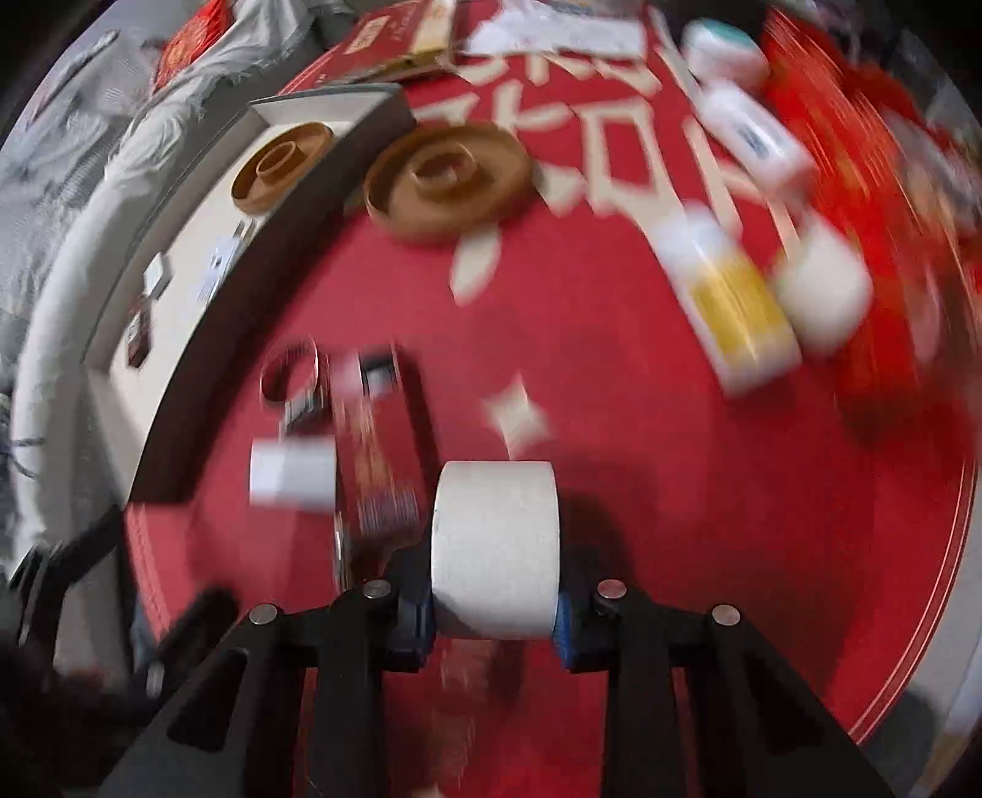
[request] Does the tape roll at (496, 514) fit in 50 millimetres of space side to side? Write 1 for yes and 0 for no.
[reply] 1
